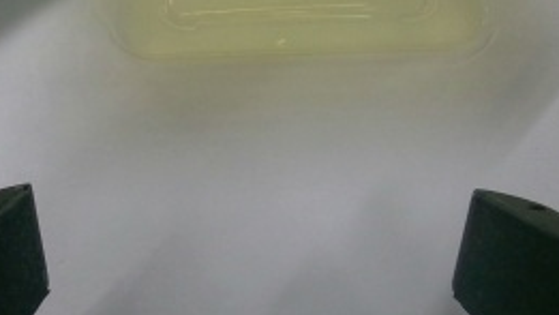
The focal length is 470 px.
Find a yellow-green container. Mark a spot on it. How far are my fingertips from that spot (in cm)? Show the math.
Where the fingertips would meet: pixel (260, 227), depth ~ 11.2 cm
Yellow-green container: pixel (185, 9), depth ~ 16.5 cm
Ahead = object depth - fingertip depth = 16.5 - 11.2 = 5.3 cm
Right of the fingertips ~ -2.2 cm
Down from the fingertips ~ -7.6 cm
Total distance = sqrt(ahead**2 + right**2 + down**2) = sqrt(5.3**2 + (-2.2)**2 + (-7.6)**2) = 9.5 cm
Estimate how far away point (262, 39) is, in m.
0.158
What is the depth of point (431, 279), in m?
0.121
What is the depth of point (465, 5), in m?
0.159
